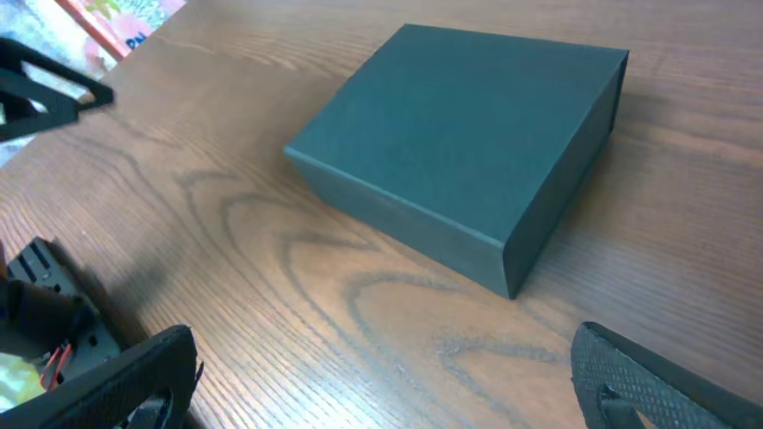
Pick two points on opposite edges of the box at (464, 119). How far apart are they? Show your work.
Actual size ≈ 20.6 cm
Opposite edges: (364, 66), (580, 182)
Size in pixels = √((580 - 364)² + (182 - 66)²) = 245 px
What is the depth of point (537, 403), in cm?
24.6
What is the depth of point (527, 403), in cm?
24.8
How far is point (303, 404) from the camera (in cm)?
29.6
